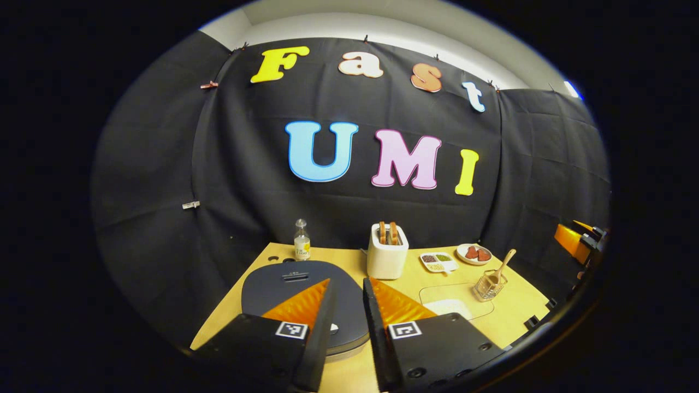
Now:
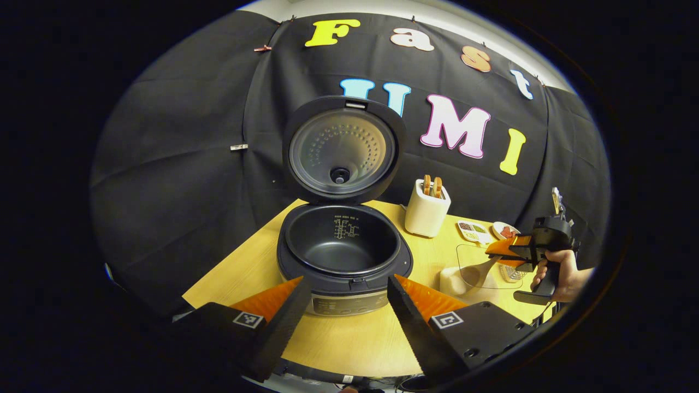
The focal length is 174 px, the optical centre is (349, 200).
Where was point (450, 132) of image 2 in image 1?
[401, 168]
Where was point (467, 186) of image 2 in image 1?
[423, 218]
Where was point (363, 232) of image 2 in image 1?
hidden
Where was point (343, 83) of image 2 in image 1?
[288, 127]
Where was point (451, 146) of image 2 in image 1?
[403, 182]
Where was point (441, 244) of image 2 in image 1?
[406, 283]
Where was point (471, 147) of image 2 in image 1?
[424, 179]
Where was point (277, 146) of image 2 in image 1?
[229, 201]
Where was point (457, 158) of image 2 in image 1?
[411, 193]
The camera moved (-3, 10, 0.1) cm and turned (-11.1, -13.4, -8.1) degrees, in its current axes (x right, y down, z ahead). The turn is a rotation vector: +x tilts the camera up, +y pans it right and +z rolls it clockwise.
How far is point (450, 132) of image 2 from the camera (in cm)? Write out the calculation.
Match in image 1: (401, 168)
Lens distortion: too large to triangulate
Depth by eye ≈ 67.5 cm
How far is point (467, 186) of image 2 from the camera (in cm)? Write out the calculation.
Match in image 1: (423, 218)
Lens distortion: too large to triangulate
Depth by eye ≈ 75.7 cm
